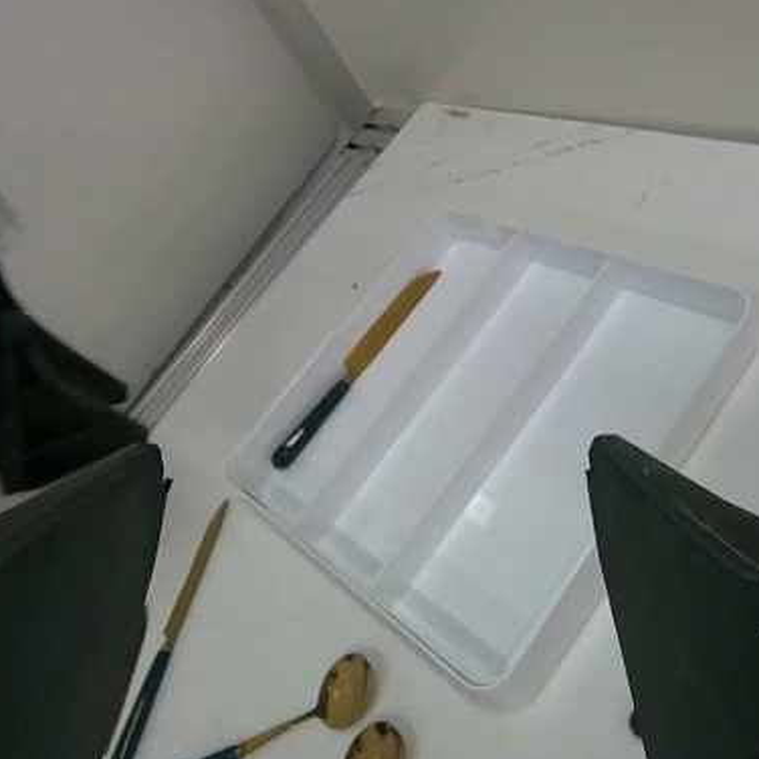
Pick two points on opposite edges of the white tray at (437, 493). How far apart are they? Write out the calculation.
Physical size: about 27.5 cm
Edges: (364, 600), (628, 261)
Size in pixels = sqrt((628 - 364)^2 + (600 - 261)^2) = 430 px
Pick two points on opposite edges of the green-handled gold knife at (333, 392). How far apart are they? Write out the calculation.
Physical size: about 19.0 cm
Edges: (275, 466), (427, 273)
Size in pixels = sqrt((427 - 275)^2 + (466 - 273)^2) = 246 px
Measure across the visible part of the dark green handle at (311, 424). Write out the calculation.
Physical size: about 8.4 cm
Edges: (275, 467), (349, 381)
Size in pixels = sqrt((349 - 275)^2 + (467 - 381)^2) = 113 px
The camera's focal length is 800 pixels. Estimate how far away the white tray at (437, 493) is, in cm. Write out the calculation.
Distance = focal length * physical size / size in pixels = 800 * 27.5 / 430 = 51.2 cm
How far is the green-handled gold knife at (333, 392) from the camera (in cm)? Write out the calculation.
Distance = focal length * physical size / size in pixels = 800 * 19.0 / 246 = 61.8 cm
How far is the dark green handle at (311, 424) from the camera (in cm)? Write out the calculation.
Distance = focal length * physical size / size in pixels = 800 * 8.4 / 113 = 59.5 cm
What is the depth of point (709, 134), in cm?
58.3
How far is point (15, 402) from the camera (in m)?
0.398
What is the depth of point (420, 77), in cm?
76.1
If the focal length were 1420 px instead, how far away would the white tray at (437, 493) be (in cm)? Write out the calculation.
Distance = focal length * physical size / size in pixels = 1420 * 27.5 / 430 = 90.8 cm
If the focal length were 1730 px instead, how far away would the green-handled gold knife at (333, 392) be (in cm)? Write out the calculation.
Distance = focal length * physical size / size in pixels = 1730 * 19.0 / 246 = 133.6 cm
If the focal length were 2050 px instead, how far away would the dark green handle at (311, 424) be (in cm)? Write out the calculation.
Distance = focal length * physical size / size in pixels = 2050 * 8.4 / 113 = 152.4 cm
